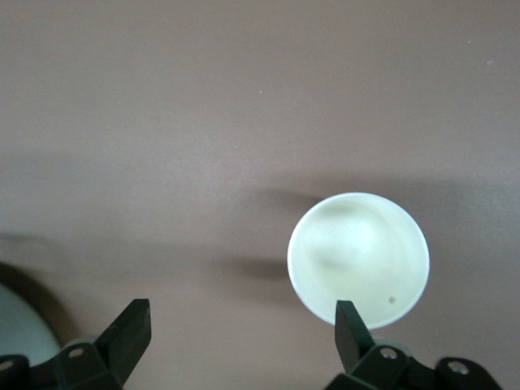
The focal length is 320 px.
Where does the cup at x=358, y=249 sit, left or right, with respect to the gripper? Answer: Right.
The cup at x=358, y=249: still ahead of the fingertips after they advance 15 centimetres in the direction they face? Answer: No.
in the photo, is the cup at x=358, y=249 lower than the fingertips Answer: No.
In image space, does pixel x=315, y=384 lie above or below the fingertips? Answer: Below.
